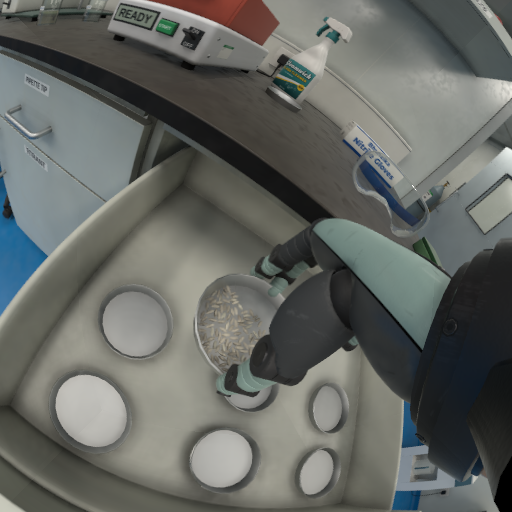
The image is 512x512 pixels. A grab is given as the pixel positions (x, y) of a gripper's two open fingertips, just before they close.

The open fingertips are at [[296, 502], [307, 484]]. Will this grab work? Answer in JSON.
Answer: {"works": true}

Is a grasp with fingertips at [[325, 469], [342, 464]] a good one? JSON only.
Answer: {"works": false, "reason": "blocked"}

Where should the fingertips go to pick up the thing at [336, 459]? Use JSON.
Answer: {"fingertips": [[294, 496], [313, 445]]}

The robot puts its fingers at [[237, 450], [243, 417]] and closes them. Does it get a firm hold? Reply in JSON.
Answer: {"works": true}

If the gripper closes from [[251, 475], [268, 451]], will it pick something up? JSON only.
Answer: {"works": false, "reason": "finger_hits_object"}

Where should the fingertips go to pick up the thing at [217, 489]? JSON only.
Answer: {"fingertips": [[236, 459], [270, 454]]}

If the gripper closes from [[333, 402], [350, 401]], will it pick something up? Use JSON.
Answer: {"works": false, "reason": "blocked"}

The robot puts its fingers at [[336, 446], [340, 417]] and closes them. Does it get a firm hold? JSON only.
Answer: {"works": false, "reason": "finger_hits_object"}

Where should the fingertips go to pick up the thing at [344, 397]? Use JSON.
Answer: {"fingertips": [[332, 399], [345, 387]]}

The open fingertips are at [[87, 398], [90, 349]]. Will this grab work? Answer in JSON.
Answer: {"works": true}

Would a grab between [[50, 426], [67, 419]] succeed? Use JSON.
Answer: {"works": false, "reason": "blocked"}

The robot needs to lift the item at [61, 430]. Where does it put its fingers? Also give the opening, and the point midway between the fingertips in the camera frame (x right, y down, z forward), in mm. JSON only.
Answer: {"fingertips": [[102, 400], [148, 409]], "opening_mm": 51, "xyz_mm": [-136, 155, 174]}

